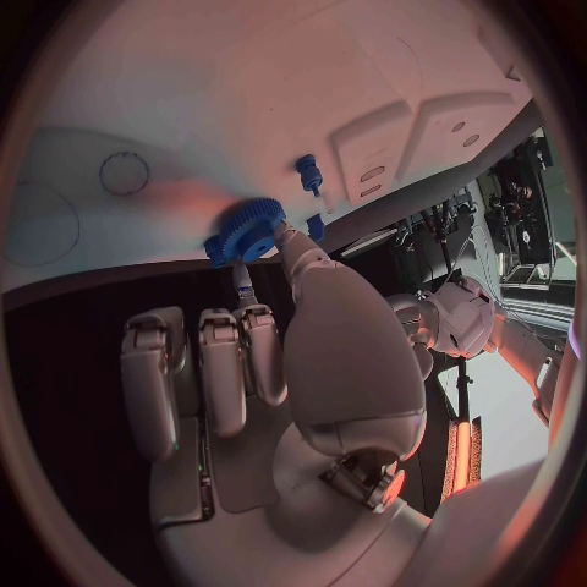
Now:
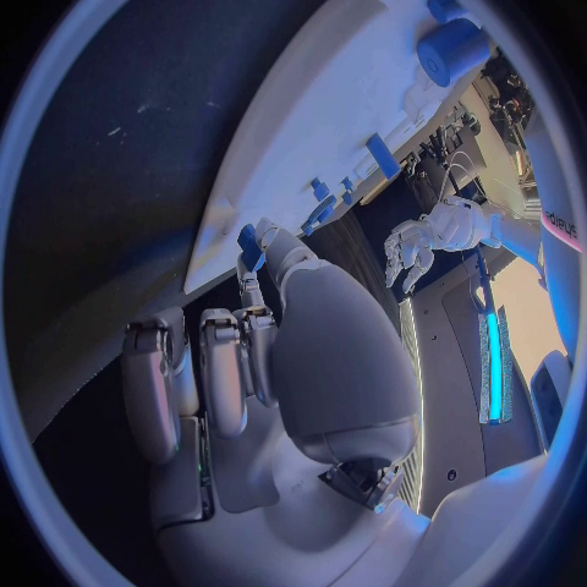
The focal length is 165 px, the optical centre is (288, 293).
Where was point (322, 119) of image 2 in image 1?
out of view
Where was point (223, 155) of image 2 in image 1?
out of view
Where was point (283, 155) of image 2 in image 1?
out of view
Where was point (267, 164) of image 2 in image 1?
out of view
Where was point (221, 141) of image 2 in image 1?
out of view
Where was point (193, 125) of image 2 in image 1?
out of view
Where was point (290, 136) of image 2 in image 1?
out of view
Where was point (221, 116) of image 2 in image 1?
out of view
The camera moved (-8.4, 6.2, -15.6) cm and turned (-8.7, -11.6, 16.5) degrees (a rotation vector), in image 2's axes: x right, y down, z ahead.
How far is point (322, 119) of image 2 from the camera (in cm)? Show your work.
In image 1: out of view, so can't triangulate
Estimated depth ≈ 6.4 cm
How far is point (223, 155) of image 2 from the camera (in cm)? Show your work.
In image 1: out of view, so can't triangulate
Estimated depth ≈ 7.4 cm
